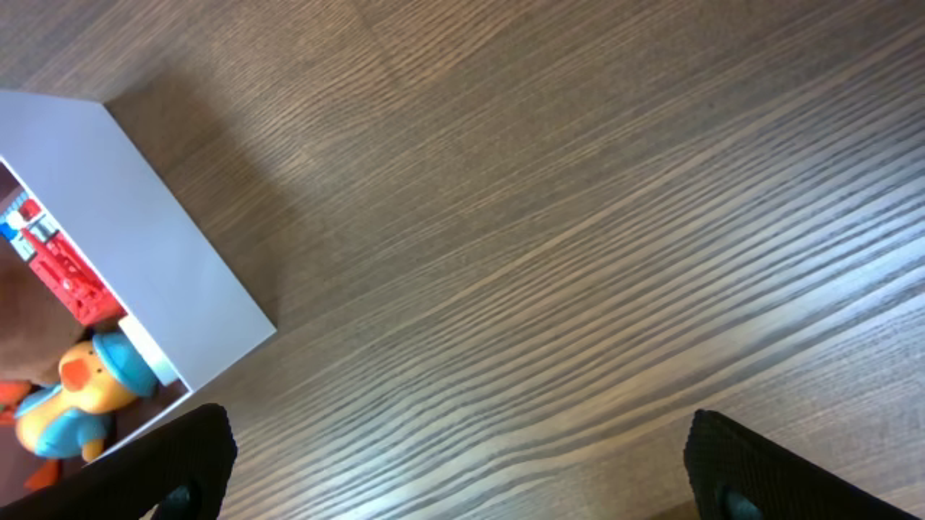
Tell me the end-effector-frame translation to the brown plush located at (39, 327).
left by 26.4cm, down by 8.9cm, forward by 17.4cm
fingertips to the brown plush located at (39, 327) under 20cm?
nope
